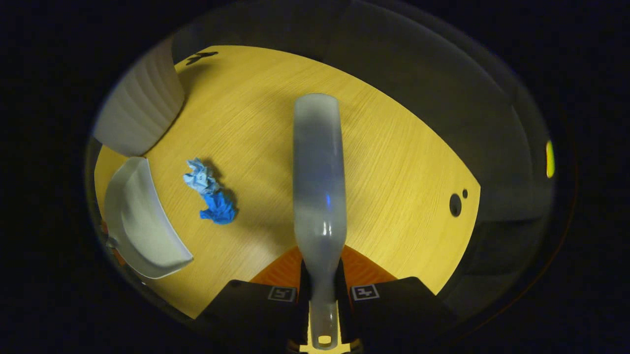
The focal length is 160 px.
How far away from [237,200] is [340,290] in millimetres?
161

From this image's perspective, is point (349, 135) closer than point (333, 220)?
No

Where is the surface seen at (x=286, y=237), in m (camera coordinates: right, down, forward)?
(-0.037, 0.078, 0.178)

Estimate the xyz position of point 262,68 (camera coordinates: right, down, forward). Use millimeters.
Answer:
(-115, -273, 235)

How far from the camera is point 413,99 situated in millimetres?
235

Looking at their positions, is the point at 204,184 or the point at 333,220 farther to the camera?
the point at 204,184

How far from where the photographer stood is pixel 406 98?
9.61 inches

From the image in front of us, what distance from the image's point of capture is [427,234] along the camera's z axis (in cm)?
21.6

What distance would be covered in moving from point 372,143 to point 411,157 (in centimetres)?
8.5

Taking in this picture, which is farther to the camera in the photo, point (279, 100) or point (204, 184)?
point (279, 100)

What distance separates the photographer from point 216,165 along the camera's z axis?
0.179 metres

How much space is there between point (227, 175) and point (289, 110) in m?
0.143

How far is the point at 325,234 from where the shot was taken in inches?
3.57

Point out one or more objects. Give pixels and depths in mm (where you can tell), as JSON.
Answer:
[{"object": "bin", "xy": [138, 108]}, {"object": "dustpan", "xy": [138, 221]}, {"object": "paper balls", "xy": [209, 194], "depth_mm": 152}, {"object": "small grey broom", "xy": [317, 167], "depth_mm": 97}]

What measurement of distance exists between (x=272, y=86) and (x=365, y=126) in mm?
185

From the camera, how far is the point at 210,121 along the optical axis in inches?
7.46

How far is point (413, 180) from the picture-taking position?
0.232 m

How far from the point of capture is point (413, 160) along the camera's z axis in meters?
0.242
